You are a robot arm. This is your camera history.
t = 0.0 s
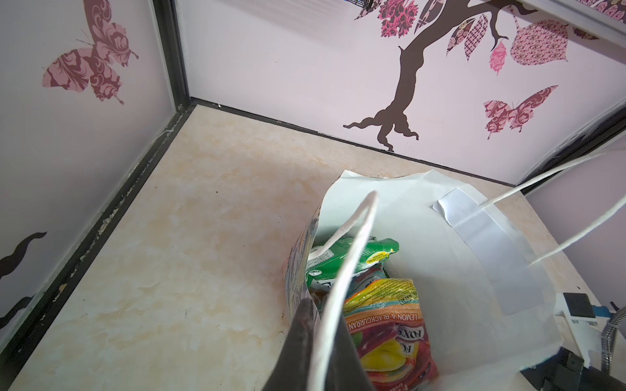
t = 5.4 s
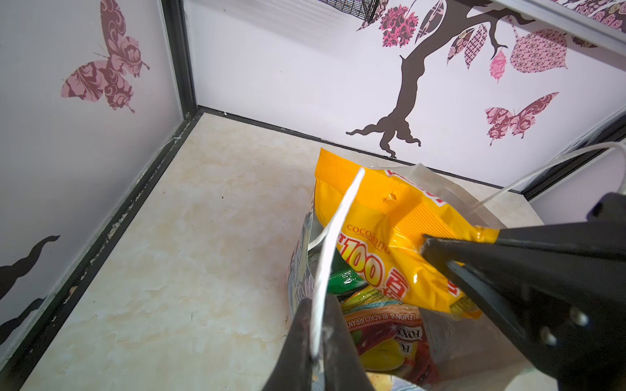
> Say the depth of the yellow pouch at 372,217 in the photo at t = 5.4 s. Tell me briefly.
Around 160 millimeters.
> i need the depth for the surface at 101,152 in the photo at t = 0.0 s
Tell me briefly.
Maybe 387 millimeters.
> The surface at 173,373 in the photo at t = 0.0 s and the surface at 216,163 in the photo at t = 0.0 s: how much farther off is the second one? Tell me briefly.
208 millimeters farther.
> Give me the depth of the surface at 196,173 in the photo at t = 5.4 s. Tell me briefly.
Maybe 472 millimeters.
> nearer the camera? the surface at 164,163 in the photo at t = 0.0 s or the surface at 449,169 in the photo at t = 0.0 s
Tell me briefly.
The surface at 164,163 in the photo at t = 0.0 s is in front.
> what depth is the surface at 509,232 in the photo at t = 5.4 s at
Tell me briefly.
That's 114 millimeters.
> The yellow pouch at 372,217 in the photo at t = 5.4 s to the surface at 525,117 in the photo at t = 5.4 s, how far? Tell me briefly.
That's roughly 796 millimeters.
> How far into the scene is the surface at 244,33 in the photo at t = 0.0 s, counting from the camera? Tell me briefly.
It's 503 millimeters away.
